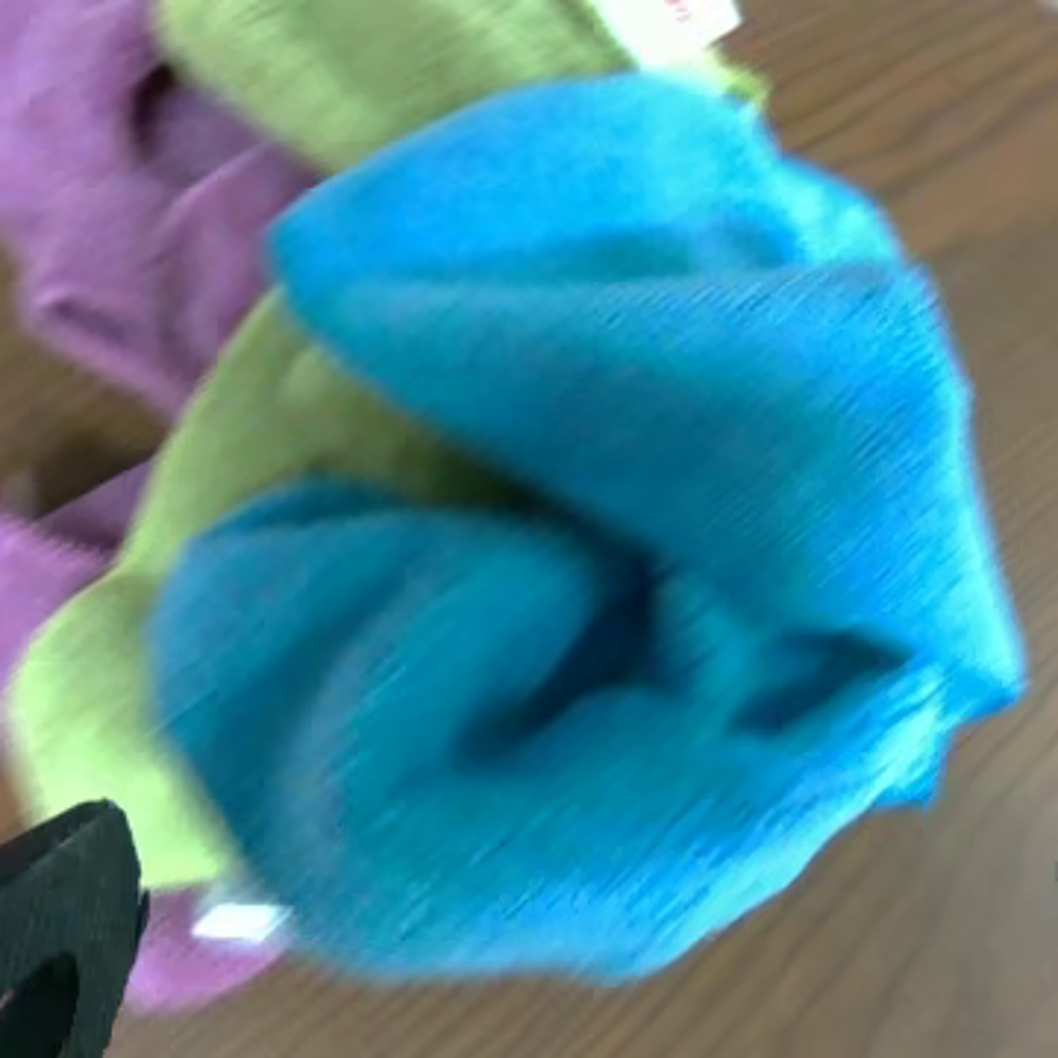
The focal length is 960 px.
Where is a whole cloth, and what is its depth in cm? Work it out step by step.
Position in the image: (539, 718)
Endpoints: (190, 764), (936, 299)
Apparent size = sqrt((936 - 190)**2 + (764 - 299)**2) = 879 px
Real size ~ 13.9 cm
Depth = focal length * real size / apparent size = 960 * 13.9 / 879 = 15.2 cm
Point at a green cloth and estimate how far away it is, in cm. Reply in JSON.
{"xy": [348, 72], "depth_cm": 20.2}
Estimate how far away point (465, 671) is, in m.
0.155
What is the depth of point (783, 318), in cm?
14.9
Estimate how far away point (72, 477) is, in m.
0.244
